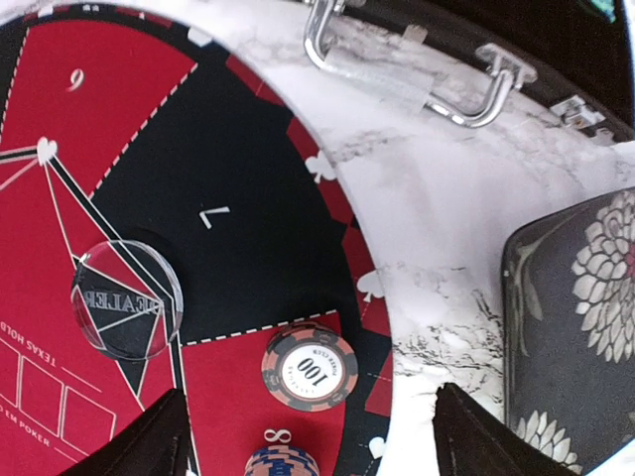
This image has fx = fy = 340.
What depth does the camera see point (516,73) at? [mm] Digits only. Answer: 137
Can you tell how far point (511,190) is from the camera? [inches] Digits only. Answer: 6.4
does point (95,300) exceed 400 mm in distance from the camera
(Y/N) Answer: N
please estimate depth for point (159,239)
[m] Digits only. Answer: 0.153
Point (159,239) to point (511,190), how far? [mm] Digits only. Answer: 183
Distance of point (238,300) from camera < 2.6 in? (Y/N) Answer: N
